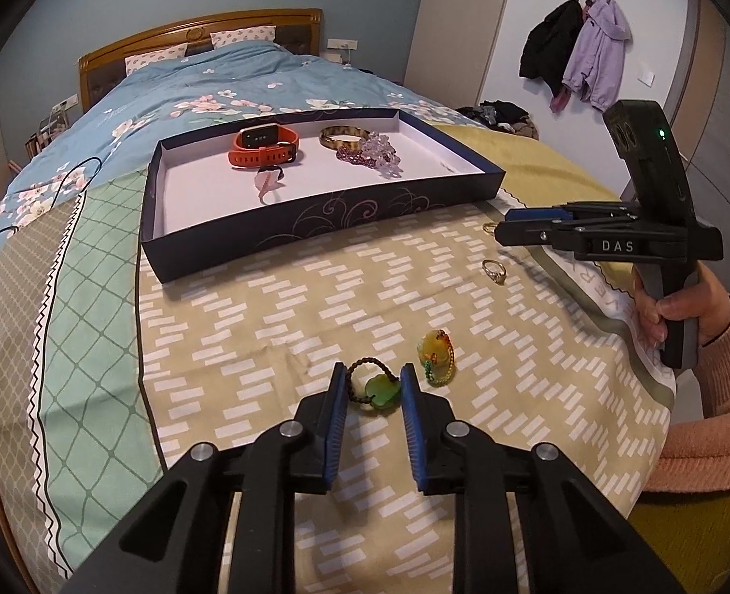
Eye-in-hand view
Looking at the point at column 171, row 184 and the dark blue tray near column 321, row 219, the one further back is the point at column 171, row 184.
Comparing how far the point at column 470, row 172 and the point at column 604, row 218 are from the camera, the nearer is the point at column 604, row 218.
The depth of the point at column 400, row 133 is 0.350 m.
From the viewpoint of this photo, the point at column 203, row 515 is 0.047 m away.
Looking through the camera, the point at column 242, row 333 is about 0.138 m away.
The photo places the point at column 337, row 440 at a depth of 0.088 m.
The straight-line distance between the dark blue tray near column 321, row 219 and the point at column 470, row 172 is 0.191 m.
Between the point at column 604, row 218 and the point at column 203, row 515, the distance is 0.235 m.
